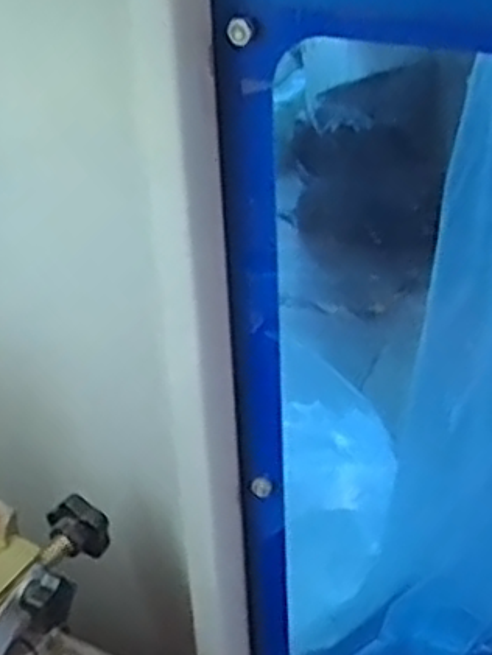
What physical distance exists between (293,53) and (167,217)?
0.091 m

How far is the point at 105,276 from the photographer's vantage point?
1.528ft

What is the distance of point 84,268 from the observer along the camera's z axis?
1.556 ft

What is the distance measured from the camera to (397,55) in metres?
0.354

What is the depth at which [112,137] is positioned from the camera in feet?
1.355

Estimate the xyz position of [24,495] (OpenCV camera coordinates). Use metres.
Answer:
(-0.150, 0.113, 0.637)

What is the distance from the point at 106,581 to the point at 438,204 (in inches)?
14.18

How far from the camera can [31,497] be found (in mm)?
633

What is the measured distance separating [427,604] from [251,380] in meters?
0.154

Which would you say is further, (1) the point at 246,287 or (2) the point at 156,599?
(2) the point at 156,599

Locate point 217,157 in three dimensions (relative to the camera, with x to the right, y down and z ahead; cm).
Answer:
(-1.3, -7.5, 41.5)

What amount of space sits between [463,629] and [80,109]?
32.8cm

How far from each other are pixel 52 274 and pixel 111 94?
4.99 inches

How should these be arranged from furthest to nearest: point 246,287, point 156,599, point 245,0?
point 156,599 → point 246,287 → point 245,0

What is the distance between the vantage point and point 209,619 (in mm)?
553

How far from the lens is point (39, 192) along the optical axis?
47.0cm

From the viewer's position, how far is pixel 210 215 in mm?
423

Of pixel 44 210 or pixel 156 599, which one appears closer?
pixel 44 210

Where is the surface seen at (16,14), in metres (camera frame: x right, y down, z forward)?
(-0.103, -0.141, 0.423)

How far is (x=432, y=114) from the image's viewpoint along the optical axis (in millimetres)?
369

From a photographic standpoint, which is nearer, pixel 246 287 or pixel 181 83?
pixel 181 83

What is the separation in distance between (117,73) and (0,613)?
26.2 cm

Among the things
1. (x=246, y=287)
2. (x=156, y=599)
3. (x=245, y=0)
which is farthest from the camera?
(x=156, y=599)
